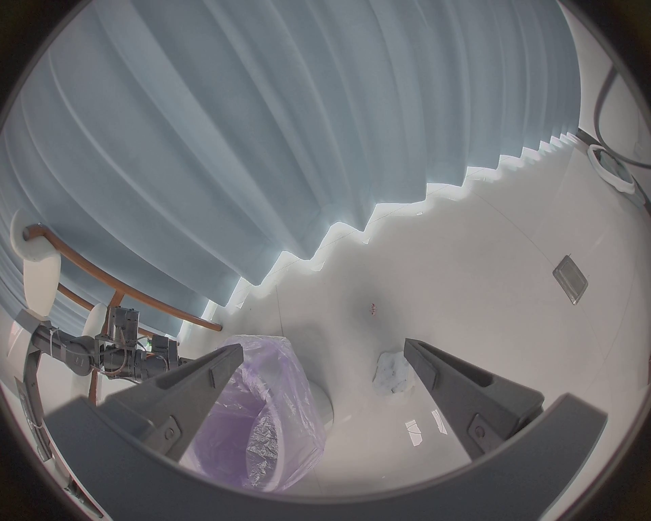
- the surface at <426, 211> distance from lens: 53 centimetres
- the surface at <398, 166> z distance from camera: 44 centimetres
- measured depth of the surface at <221, 288>: 59 centimetres
